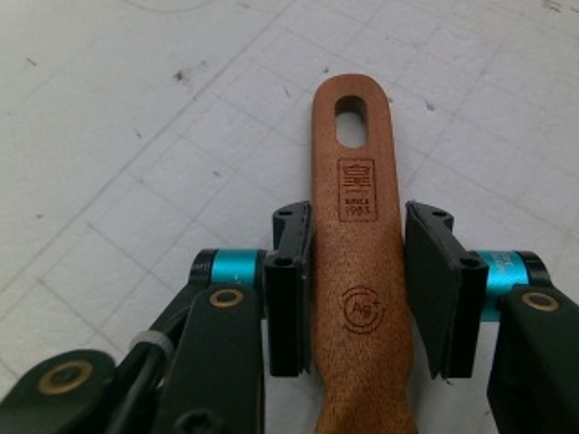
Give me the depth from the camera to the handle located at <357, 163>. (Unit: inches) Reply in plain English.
3.9 inches.
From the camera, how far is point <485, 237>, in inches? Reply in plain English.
Point <485, 237> sits about 4.3 inches away.
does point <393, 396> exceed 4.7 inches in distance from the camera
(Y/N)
N.
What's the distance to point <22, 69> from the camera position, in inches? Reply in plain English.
Roughly 5.9 inches from the viewpoint.
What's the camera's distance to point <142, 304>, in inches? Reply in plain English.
It's roughly 4.3 inches from the lens.
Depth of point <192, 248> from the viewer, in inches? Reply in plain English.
It's about 4.5 inches away.
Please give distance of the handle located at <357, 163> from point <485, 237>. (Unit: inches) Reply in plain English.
About 1.8 inches apart.
